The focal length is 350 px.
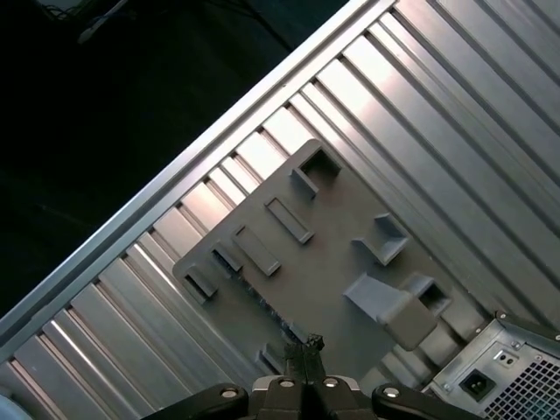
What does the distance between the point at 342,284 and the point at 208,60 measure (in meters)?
1.08

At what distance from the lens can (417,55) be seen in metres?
0.38

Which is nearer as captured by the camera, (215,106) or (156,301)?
(156,301)

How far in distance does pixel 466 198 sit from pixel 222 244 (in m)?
0.26

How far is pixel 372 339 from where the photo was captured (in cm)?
35.8

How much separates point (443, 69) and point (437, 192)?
136 mm

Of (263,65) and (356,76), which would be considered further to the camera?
(263,65)

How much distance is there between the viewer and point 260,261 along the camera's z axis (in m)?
0.35

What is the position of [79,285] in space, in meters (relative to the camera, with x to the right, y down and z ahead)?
(-0.211, 0.075, 0.364)

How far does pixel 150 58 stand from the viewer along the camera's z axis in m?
1.20

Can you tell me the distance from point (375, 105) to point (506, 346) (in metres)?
0.28

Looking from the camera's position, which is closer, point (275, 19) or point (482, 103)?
point (482, 103)

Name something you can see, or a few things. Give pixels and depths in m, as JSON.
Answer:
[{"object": "slatted metal table", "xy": [455, 105], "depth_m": 0.375}, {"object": "grey plastic fixture", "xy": [324, 254], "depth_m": 0.360}]

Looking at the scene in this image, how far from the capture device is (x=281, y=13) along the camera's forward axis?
1219 mm

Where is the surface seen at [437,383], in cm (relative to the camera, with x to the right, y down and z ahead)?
(16.1, 17.1, 34.8)

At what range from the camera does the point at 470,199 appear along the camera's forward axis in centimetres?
37.0

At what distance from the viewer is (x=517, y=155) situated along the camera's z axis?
0.37 metres

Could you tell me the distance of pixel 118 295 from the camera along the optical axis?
0.36 metres
